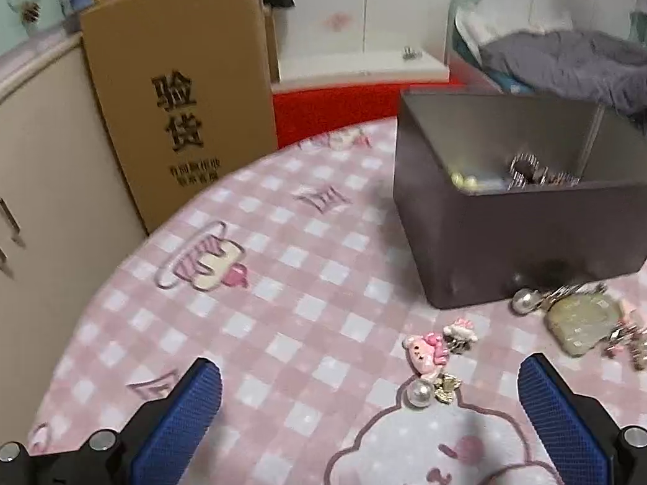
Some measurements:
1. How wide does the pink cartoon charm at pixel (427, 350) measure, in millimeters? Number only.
16
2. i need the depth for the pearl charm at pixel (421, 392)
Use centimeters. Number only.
14.0
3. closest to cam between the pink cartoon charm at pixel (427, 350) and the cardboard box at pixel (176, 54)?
pink cartoon charm
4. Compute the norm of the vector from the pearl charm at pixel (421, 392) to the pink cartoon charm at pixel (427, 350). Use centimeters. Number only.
1.8
